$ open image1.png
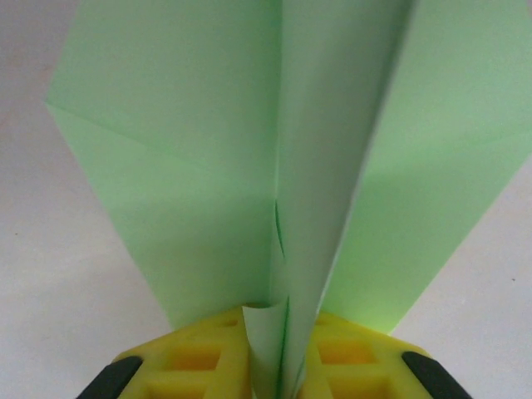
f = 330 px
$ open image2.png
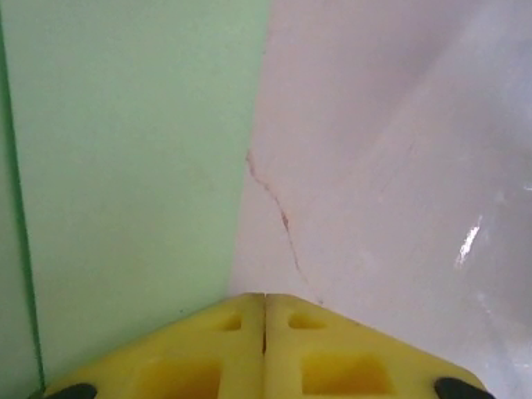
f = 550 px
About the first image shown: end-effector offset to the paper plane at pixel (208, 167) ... left 1.7 cm, then up 4.2 cm, then forward 1.3 cm
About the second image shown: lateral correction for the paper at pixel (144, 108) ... left
